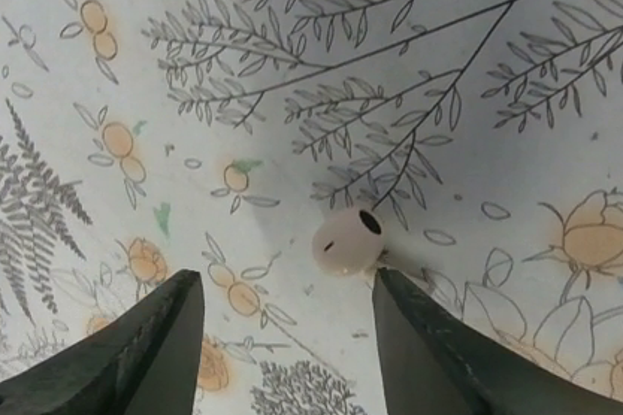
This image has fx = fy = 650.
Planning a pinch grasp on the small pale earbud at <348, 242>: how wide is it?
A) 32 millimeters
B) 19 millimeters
B) 19 millimeters
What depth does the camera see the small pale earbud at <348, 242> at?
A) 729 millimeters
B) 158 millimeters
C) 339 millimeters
B) 158 millimeters
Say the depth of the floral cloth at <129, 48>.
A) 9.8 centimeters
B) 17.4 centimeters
B) 17.4 centimeters
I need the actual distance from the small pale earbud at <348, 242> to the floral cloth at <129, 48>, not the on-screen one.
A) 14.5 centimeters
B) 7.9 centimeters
B) 7.9 centimeters
